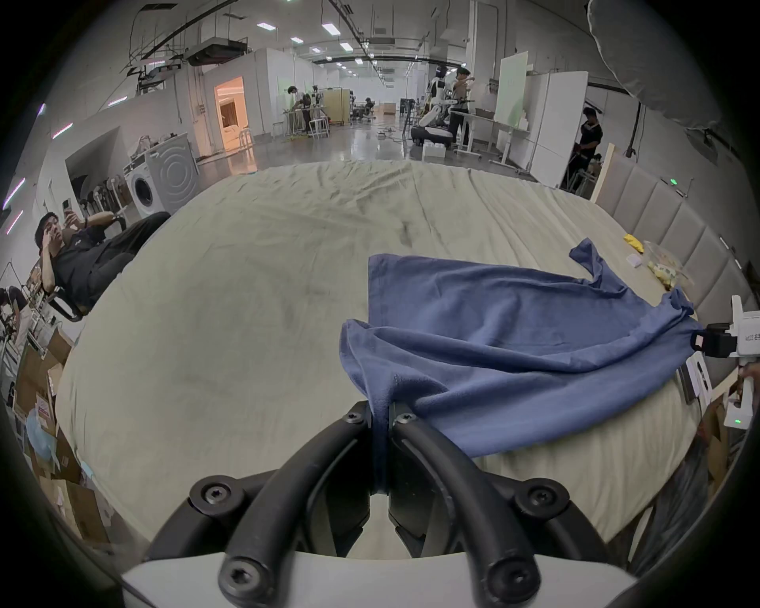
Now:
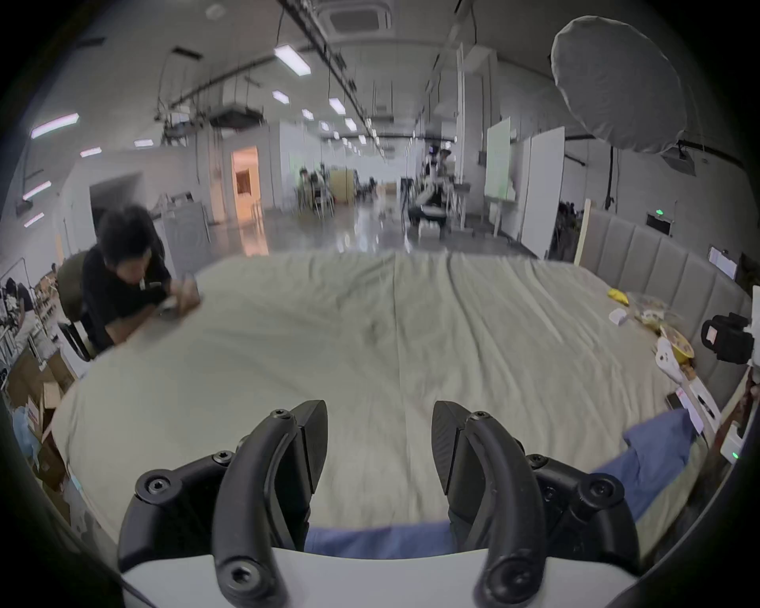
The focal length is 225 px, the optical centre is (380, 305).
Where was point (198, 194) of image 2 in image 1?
[182, 132]
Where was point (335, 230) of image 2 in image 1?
[330, 150]
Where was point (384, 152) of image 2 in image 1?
[383, 75]
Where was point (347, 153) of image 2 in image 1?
[341, 76]
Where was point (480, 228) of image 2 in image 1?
[487, 153]
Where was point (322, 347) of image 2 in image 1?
[351, 248]
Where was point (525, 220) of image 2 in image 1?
[536, 152]
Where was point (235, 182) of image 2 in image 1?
[220, 114]
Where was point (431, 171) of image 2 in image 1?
[437, 93]
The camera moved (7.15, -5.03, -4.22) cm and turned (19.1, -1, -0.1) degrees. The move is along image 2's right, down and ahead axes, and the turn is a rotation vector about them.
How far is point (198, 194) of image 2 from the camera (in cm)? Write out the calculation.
In image 1: (182, 132)
Lens distortion: too large to triangulate
Depth: about 479.8 cm
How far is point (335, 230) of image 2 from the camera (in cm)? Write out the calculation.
In image 1: (330, 150)
Lens distortion: too large to triangulate
Depth: about 389.7 cm
